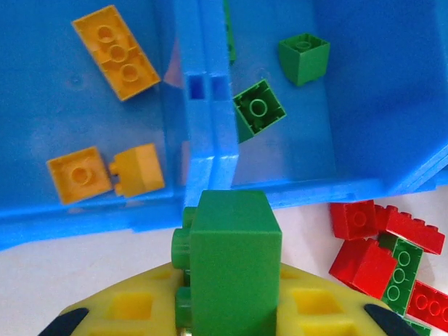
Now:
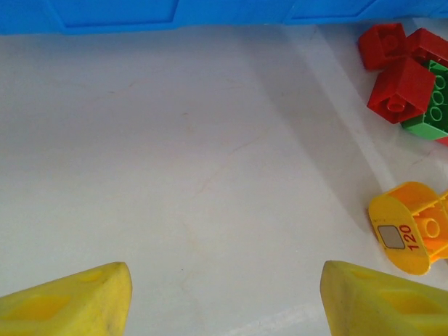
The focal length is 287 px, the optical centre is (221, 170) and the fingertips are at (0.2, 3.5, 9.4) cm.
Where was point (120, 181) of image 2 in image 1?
out of view
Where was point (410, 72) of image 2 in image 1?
[370, 260]
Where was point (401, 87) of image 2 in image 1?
[357, 277]
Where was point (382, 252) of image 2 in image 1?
out of view
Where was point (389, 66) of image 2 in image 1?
[353, 244]
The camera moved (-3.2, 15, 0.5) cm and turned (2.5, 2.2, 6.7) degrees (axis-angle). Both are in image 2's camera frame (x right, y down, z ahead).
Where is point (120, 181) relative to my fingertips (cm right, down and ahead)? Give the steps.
Match in image 1: out of view, so can't triangulate
Depth by eye ≈ 18.8 cm
Right of the camera = (x - centre x) * depth / focal length = (120 - 221) * 18.8 / 287 = -6.6 cm
Down from the camera = (y - centre y) * depth / focal length = (181 - 170) * 18.8 / 287 = 0.7 cm
From the fingertips = (right, down, depth) - fingertips = (-6.6, 0.7, 18.8) - (0.2, 3.5, 9.4) = (-6.8, -2.8, 9.4) cm
Between the fingers? no
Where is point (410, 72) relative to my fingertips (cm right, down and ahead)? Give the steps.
Match in image 1: (370, 260)
Lens distortion: small
Without the rotation = (370, 260) rotated by (-2.5, -2.2, -6.7) degrees = (368, 255)
Parallax in y = 255 - 72 = 183 px
Pixels from centre = 255 - 170 = 85 px
Depth = (focal length * move down - pixels from centre * move ahead) / parallax = (287 * 15 - 85 * 0.5) / 183 = (4305 - 42.5) / 183 = 4262.5 / 183 = 23.3 cm
Right of the camera ≈ 15.6 cm
Down from the camera ≈ -8.0 cm
From the fingertips = (right, down, depth) - fingertips = (15.6, -8.0, 23.3) - (0.2, 3.5, 9.4) = (15.4, -11.5, 13.9) cm
Between the fingers? no
